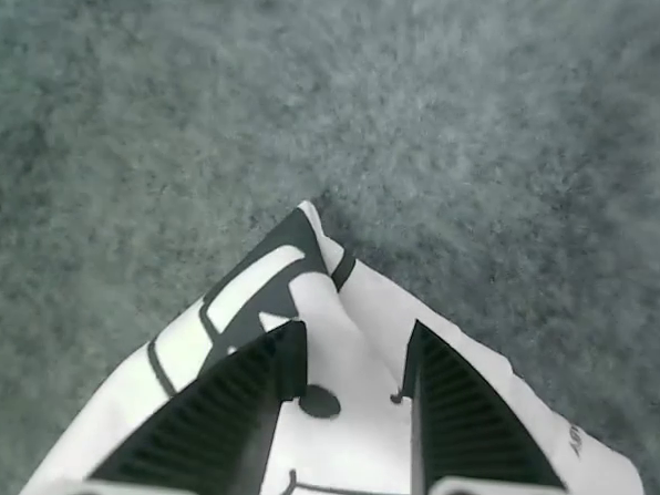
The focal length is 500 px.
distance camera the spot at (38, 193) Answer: It's about 6.4in away.
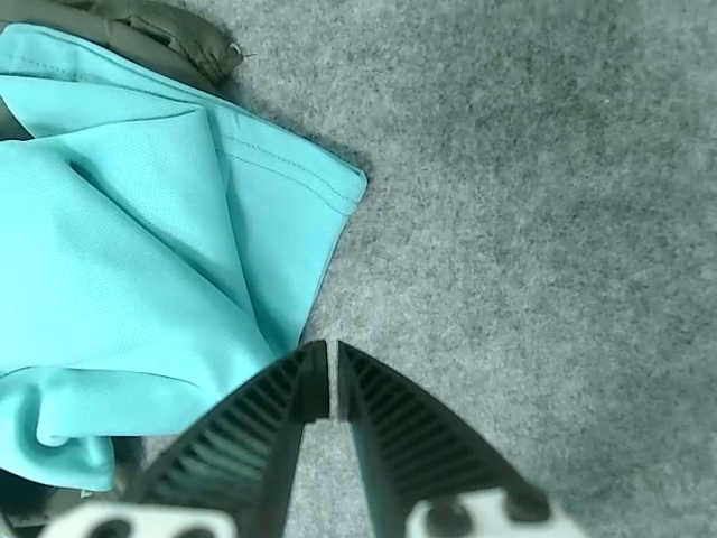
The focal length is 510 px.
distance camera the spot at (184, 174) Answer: It's about 6.5in away.
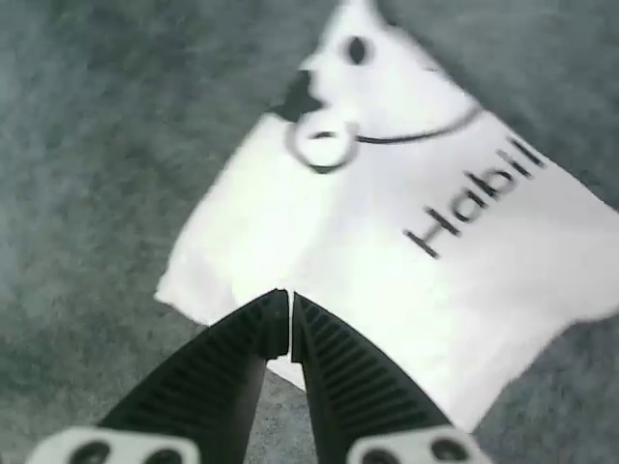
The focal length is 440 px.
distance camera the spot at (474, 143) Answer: It's about 8.1in away.
